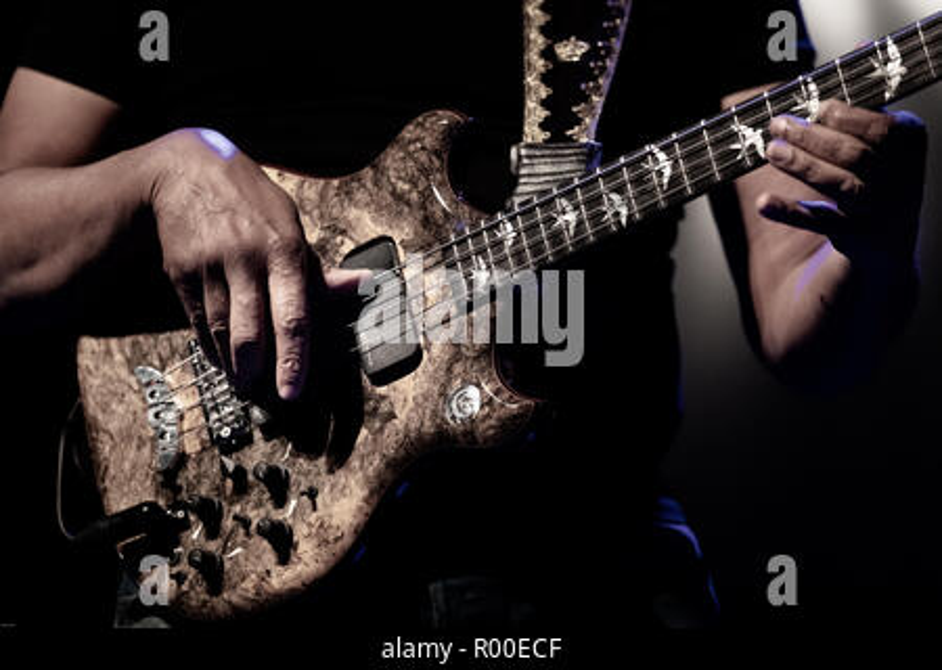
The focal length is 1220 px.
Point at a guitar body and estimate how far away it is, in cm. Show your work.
Position in the image: (375, 426)
Edges: (170, 606), (463, 120)
Size in pixels = √((463 − 170)² + (606 − 120)²) = 567 px
True size ≈ 40.2 cm
Depth = focal length × true size ÷ size in pixels = 1220 × 40.2 ÷ 567 = 86.5 cm
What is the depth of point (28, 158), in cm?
94.7
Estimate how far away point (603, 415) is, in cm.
88.3
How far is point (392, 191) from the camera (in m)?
0.865
